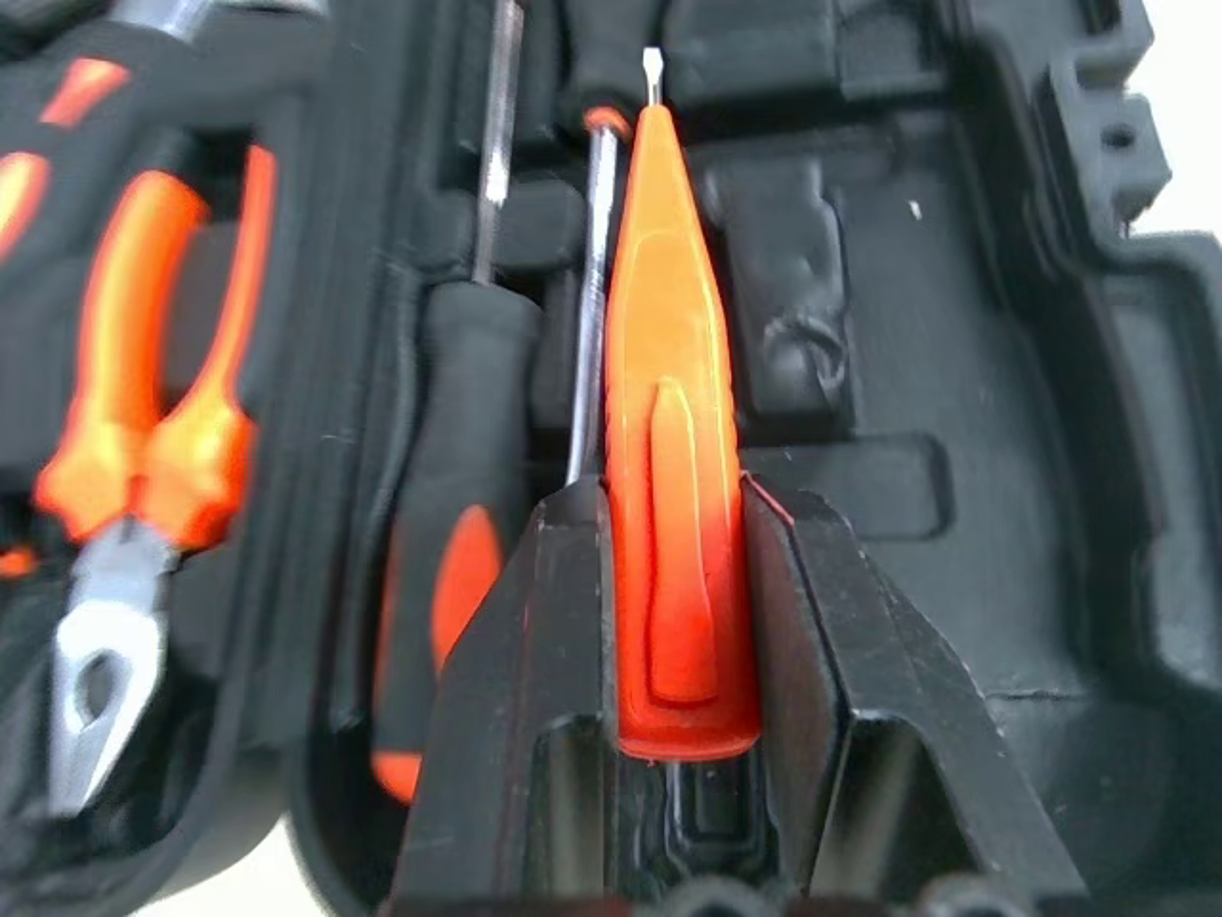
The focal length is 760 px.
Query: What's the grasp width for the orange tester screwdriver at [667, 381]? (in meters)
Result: 0.016 m
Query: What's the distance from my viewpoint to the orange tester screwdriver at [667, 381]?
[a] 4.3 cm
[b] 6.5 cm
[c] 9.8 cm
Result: [c] 9.8 cm
